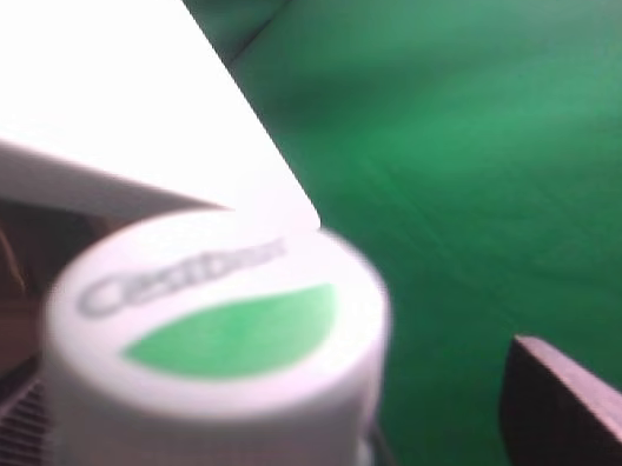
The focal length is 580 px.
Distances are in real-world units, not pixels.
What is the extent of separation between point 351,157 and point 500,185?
115 millimetres

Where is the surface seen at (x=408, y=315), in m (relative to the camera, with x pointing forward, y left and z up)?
(0.461, -0.077, -0.065)

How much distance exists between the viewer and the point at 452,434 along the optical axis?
456 mm

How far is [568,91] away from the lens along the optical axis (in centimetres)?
43.2

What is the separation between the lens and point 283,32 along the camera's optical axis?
0.471m

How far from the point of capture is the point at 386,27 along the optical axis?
0.457 m

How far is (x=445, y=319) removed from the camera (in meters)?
0.453

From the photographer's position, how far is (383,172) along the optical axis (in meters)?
0.464

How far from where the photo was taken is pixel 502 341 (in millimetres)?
443

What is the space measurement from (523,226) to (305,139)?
0.597 ft

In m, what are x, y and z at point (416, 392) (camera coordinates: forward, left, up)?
(0.462, -0.083, -0.125)

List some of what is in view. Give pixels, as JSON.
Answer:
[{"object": "white-capped water bottle", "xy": [214, 365]}]

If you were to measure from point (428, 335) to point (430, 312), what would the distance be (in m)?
0.019

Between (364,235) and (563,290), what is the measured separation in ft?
0.493

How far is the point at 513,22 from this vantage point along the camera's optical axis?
0.440 m
